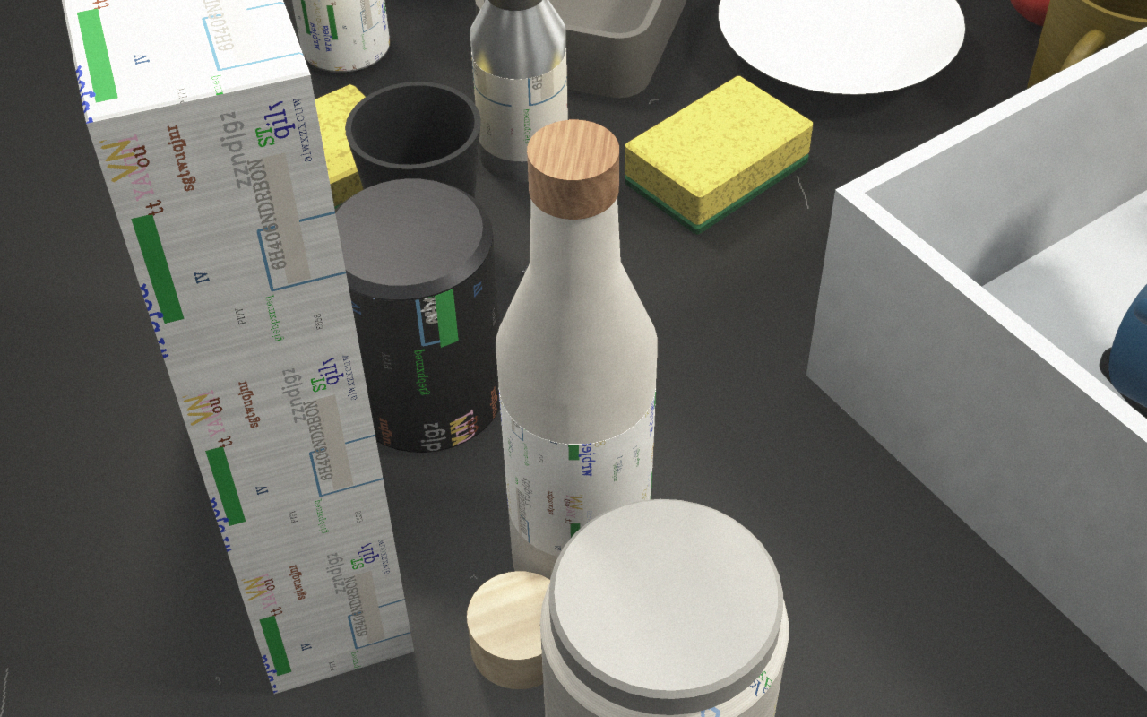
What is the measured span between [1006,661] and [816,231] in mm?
263

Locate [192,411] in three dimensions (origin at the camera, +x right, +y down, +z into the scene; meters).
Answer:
(-0.122, 0.017, 0.477)

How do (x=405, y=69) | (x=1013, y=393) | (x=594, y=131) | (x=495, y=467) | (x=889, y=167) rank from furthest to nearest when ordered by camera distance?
(x=405, y=69), (x=495, y=467), (x=889, y=167), (x=1013, y=393), (x=594, y=131)

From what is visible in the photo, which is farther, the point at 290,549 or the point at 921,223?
the point at 921,223

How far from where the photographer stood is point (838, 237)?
648 mm

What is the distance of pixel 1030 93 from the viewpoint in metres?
0.675

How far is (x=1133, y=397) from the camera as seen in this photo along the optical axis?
67.2 centimetres

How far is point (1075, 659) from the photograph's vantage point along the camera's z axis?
24.32 inches

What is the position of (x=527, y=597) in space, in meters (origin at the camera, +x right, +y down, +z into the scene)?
(-0.019, 0.098, 0.613)

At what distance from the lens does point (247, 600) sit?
55.9 centimetres

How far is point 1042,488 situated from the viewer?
1.986 ft

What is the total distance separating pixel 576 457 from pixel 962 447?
0.610 feet

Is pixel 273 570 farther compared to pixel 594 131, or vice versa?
pixel 273 570

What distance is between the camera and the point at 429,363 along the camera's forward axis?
25.37 inches

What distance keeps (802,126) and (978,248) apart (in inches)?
4.98

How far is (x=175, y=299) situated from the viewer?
0.441 m

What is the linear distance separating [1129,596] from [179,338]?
0.379 meters
